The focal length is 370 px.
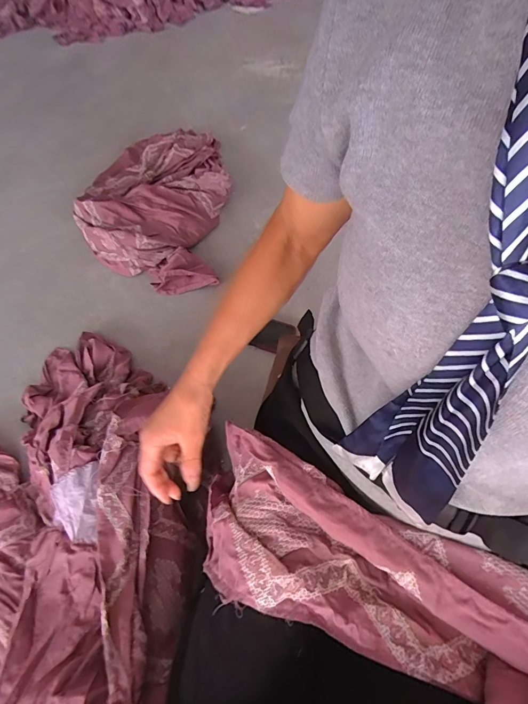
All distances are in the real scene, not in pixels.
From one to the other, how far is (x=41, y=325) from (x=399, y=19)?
0.901 metres

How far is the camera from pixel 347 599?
0.346 meters

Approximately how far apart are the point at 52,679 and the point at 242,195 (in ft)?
3.623

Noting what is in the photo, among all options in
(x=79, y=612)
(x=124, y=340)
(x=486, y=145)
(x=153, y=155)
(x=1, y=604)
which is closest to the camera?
(x=486, y=145)

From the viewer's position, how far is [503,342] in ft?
0.550

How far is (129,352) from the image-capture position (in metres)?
0.830

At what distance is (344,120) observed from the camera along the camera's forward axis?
0.194 m

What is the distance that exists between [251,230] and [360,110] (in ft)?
3.027

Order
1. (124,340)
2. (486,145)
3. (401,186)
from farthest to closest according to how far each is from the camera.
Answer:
(124,340) → (401,186) → (486,145)

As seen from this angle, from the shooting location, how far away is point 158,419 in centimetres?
38.3

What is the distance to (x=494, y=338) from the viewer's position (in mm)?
181

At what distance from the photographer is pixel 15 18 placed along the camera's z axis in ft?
5.681

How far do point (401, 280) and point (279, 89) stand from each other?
5.062 feet

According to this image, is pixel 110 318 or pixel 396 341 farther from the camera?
pixel 110 318

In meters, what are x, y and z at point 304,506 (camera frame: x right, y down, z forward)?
(0.039, 0.149, 0.360)

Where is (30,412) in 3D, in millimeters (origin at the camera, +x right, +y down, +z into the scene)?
(-471, 121, 755)

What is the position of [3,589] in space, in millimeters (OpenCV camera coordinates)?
(-397, 361, 571)

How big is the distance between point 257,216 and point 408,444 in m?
0.943

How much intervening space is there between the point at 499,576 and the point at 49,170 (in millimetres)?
1374

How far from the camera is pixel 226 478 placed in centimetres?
71.5

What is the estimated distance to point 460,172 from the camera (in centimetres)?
16.9

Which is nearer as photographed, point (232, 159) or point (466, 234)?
point (466, 234)

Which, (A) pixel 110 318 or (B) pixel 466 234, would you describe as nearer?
(B) pixel 466 234
